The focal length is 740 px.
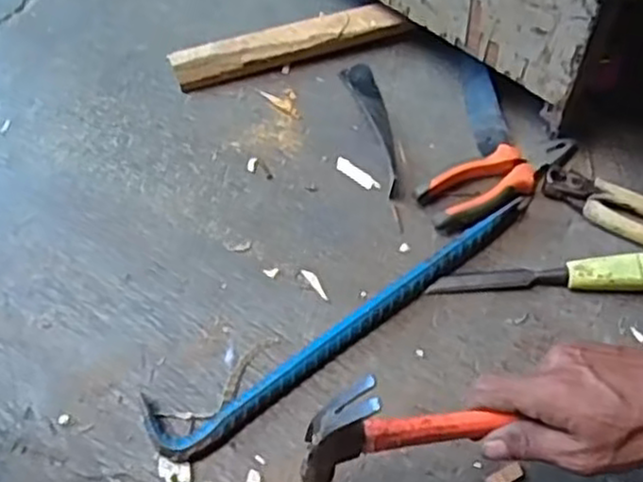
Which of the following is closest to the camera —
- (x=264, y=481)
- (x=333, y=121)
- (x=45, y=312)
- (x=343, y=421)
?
(x=343, y=421)

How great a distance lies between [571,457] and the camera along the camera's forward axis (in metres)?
0.44

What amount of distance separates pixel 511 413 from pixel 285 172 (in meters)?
0.31

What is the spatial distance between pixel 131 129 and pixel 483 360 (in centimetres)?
37.8

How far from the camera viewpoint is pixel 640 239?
2.074 ft

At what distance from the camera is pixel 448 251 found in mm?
611

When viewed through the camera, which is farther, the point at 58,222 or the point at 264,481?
the point at 58,222

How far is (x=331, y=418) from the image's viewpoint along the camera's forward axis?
44.9cm

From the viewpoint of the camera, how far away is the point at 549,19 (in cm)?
57.1

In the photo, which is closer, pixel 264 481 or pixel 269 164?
pixel 264 481

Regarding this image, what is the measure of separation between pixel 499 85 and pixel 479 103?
27 mm

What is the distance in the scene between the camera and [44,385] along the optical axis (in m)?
0.59

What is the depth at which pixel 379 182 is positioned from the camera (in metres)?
0.66

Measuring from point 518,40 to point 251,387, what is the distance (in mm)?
358

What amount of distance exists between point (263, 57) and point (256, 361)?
29.7cm

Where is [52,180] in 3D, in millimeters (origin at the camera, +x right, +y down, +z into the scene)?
(-233, -54, 669)

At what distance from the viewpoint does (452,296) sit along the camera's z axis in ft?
2.00

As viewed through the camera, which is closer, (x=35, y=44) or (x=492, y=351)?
(x=492, y=351)

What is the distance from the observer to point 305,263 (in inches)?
24.73

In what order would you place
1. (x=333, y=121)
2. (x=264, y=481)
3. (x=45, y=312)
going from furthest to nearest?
(x=333, y=121) → (x=45, y=312) → (x=264, y=481)

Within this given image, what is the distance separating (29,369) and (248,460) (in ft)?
0.61

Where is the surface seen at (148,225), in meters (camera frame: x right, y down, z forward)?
(-0.146, -0.014, 0.650)

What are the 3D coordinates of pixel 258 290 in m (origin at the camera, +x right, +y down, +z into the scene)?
(-0.051, 0.040, 0.618)
